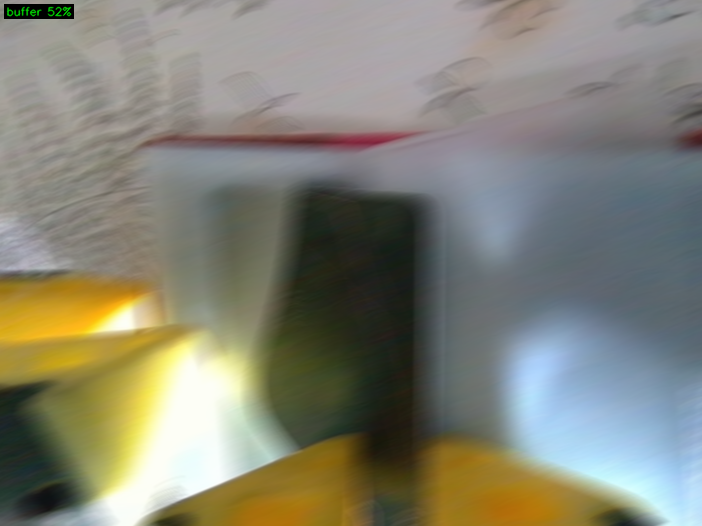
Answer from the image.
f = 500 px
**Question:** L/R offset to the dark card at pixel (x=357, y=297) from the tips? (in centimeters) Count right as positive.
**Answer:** -0.6

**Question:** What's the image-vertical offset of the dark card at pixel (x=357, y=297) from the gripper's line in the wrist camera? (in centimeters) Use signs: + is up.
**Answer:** +2.8

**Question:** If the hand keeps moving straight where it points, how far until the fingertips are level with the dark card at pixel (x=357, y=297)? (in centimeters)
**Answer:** 1.3

